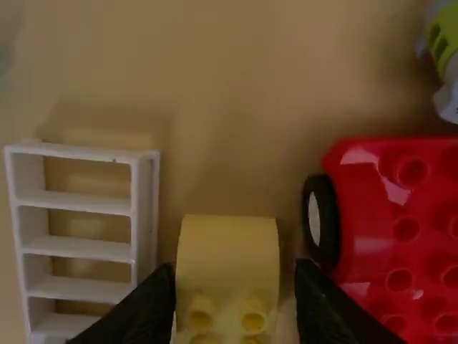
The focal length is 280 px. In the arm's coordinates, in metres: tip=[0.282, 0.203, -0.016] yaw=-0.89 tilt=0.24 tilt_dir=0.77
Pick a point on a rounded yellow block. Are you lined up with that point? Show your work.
Rounded yellow block: at (227, 247)
Spot straight below the gripper: (236, 276)
Gap right in the image ≈ -0.002 m
Gap up in the image ≈ 0.015 m
Image right, in the arm's axes = (cos(yaw), sin(yaw)) = (cos(-0.89), sin(-0.89)) = (0.629, -0.777)
Image up, in the arm's axes = (-sin(yaw), cos(yaw)) = (0.777, 0.629)
Move = gap right × image right + gap up × image up = -0.002 × (0.629, -0.777) + 0.015 × (0.777, 0.629) = (0.010, 0.011) m
New position = tip + move = (0.282, 0.203) + (0.010, 0.011) = (0.292, 0.214) m
Length of the move = √(0.010² + 0.011²) = 0.015 m
Lined up (within 0.02 m)? 0.015 < 0.02, so yes
